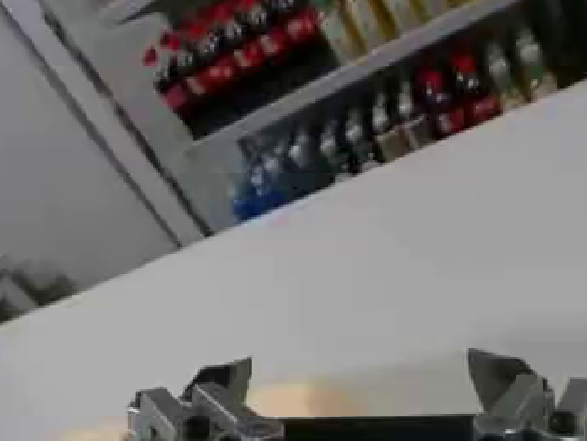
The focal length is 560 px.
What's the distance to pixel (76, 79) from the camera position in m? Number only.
2.14
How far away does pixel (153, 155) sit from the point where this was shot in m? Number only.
1.39
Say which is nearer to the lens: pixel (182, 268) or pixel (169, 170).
pixel (182, 268)
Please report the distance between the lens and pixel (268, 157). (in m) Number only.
1.56
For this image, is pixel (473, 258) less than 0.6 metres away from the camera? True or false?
True
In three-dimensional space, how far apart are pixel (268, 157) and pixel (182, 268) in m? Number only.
0.97
